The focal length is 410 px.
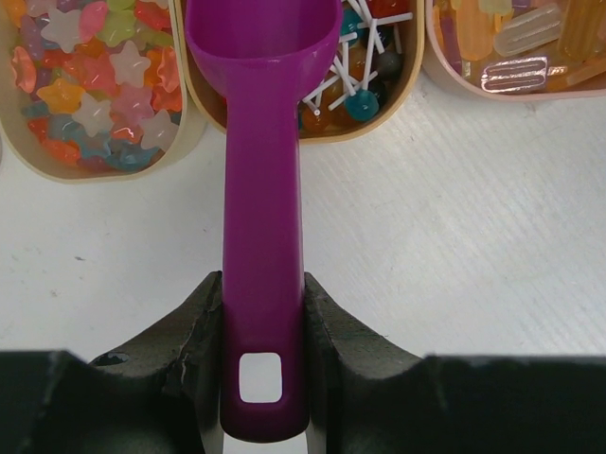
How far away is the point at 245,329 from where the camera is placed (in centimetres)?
10.4

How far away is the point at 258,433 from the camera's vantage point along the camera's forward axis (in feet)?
0.316

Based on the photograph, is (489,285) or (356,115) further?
(489,285)

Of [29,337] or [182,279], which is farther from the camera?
[29,337]

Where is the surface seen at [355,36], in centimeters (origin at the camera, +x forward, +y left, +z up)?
(18.8, -2.3, 8.6)

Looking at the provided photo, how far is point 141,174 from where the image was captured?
19.4 cm

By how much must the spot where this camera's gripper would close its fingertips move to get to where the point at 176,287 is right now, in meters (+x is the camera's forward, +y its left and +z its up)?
(0.108, 0.067, -0.018)

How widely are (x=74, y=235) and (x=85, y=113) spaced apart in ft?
0.299

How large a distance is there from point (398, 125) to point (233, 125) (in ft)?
0.391

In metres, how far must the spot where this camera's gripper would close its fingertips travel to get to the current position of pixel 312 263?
0.097

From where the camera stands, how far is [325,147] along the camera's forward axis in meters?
0.226

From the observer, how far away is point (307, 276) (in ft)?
0.450

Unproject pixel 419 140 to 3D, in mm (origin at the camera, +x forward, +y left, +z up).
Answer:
(221, -61, 45)

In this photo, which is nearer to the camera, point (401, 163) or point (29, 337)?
point (401, 163)

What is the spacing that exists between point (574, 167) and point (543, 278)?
0.198 ft

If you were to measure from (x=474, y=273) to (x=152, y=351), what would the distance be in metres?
0.203

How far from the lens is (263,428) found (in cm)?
9.7

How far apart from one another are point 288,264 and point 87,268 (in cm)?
20.4

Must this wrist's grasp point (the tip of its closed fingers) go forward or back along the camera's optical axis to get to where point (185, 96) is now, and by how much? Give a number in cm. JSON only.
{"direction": "forward", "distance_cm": 3.3}

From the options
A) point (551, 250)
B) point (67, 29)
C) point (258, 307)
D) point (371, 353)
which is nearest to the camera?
point (371, 353)

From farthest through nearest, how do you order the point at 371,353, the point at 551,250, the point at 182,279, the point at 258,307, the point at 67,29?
1. the point at 182,279
2. the point at 551,250
3. the point at 67,29
4. the point at 258,307
5. the point at 371,353

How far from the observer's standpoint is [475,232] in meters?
0.230

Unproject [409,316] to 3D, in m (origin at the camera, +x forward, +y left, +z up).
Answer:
(0.246, -0.062, -0.053)

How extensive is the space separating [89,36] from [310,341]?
18.6cm

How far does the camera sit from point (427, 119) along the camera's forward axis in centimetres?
21.7

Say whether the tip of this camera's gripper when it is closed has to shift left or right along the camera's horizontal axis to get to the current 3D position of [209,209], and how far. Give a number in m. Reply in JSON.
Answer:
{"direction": "left", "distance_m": 0.042}

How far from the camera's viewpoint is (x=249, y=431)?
0.097 meters
